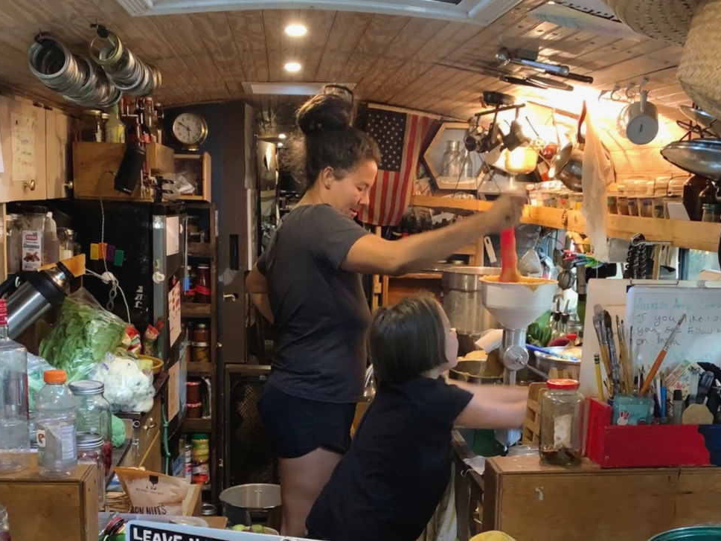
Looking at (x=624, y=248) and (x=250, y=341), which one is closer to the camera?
(x=624, y=248)

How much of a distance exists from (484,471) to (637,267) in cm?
118

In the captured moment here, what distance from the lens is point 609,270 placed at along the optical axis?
2825 millimetres

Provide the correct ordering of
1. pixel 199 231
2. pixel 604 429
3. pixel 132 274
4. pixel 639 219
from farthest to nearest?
pixel 199 231
pixel 132 274
pixel 639 219
pixel 604 429

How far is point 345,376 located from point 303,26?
120 centimetres

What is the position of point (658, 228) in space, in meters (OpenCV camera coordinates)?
(0.87, -0.12, 1.95)

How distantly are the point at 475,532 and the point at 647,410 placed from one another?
1.91 feet

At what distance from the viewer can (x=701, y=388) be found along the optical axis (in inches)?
50.7

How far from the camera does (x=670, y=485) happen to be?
1213mm

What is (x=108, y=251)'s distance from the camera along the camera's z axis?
2.81 meters

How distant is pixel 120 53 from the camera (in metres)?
1.99

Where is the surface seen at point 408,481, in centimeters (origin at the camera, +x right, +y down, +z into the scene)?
(12, 53, 168)

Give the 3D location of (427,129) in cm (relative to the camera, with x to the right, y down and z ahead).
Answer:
(43, -91, 428)

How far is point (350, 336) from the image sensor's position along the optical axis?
1.93m

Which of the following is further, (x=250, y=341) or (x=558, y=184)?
(x=250, y=341)

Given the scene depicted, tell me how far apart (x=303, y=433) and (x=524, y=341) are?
2.71 ft

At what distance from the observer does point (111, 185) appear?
2.75m

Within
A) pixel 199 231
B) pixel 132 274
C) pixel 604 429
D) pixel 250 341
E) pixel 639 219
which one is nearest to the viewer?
pixel 604 429

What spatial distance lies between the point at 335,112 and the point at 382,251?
611 millimetres

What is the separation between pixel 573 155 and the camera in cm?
267

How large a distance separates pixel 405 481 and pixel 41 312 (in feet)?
4.49

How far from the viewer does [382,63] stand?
2841 mm

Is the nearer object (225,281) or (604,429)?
(604,429)
